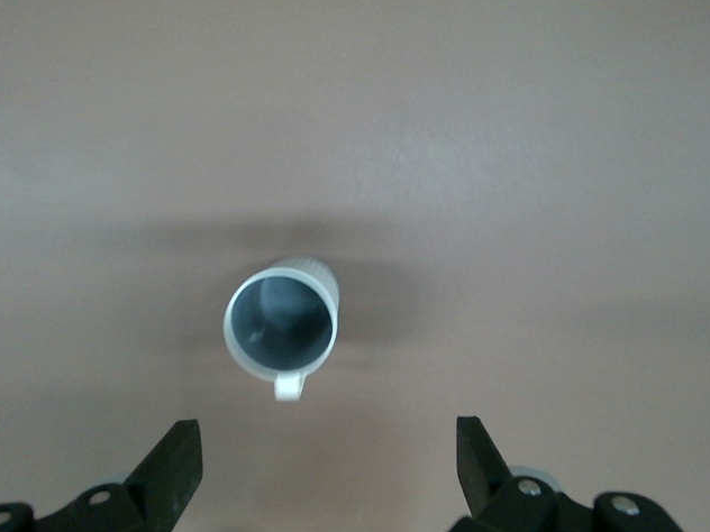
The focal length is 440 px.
Let me know the depth of pixel (473,249). Give it in meters. Just the number.
=> 0.399
cup visible?
=> Yes.
For this image, determine the depth of pixel (181,20). Give it in meters. Just the number.
=> 0.374
